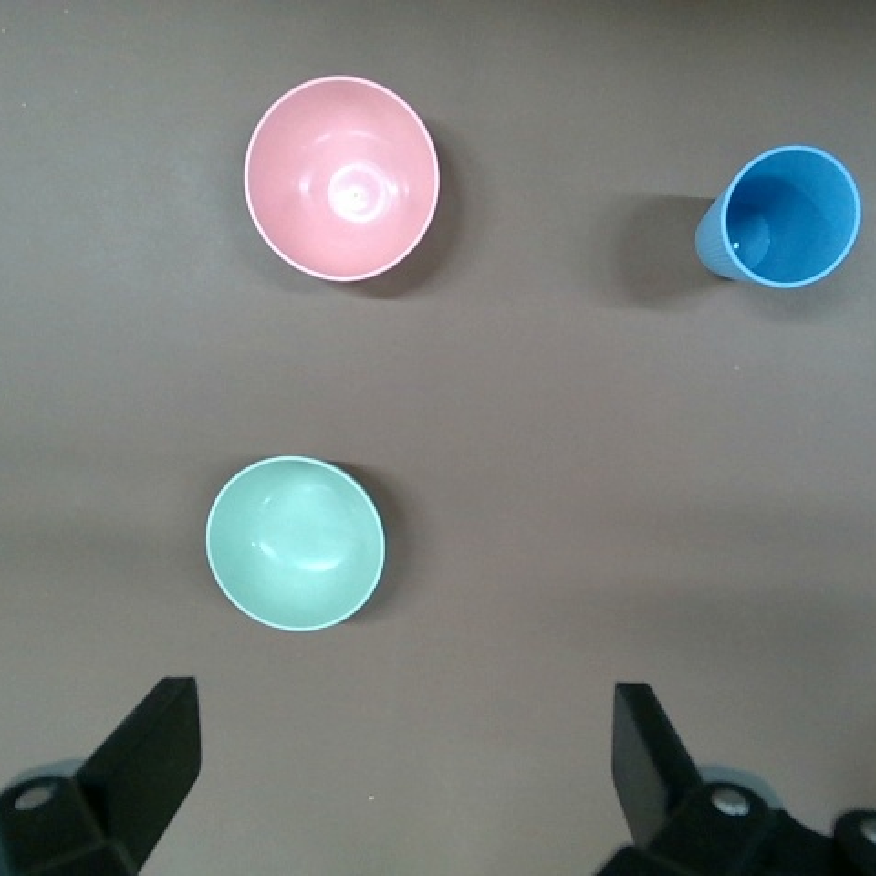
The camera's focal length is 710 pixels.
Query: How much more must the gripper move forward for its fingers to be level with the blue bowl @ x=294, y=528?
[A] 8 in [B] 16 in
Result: B
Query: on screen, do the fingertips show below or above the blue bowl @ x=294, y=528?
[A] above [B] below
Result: B
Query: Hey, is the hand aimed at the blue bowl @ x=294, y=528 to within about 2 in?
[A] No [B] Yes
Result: A
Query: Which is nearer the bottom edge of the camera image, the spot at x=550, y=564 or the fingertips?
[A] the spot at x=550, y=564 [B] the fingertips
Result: B
